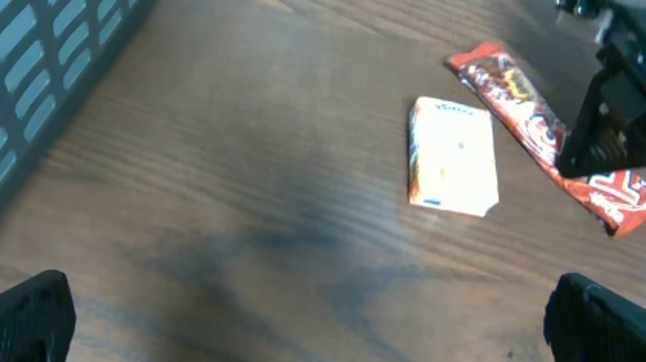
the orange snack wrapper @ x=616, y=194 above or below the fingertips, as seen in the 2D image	above
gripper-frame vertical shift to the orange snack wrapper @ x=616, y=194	down by 12.2 centimetres
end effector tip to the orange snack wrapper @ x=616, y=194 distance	33.0 centimetres
